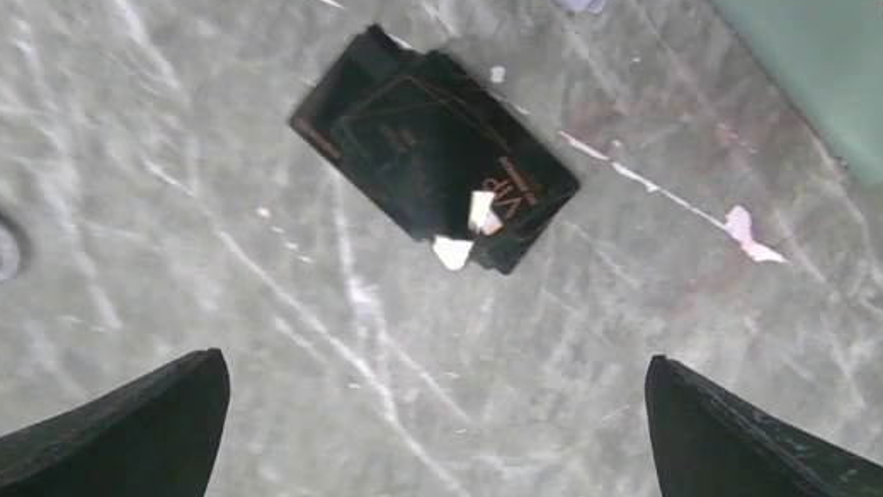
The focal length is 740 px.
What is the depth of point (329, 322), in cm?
36.2
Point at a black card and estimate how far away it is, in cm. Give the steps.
Pixel: (434, 152)
Edge pixels: (382, 87), (533, 239)
Size in the image = sqrt((533 - 382)^2 + (239 - 87)^2) = 214 px
Actual size: about 9.6 cm
Depth = focal length * actual size / size in the image = 740 * 9.6 / 214 = 33.2 cm
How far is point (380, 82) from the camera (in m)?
0.33
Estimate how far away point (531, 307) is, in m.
0.35
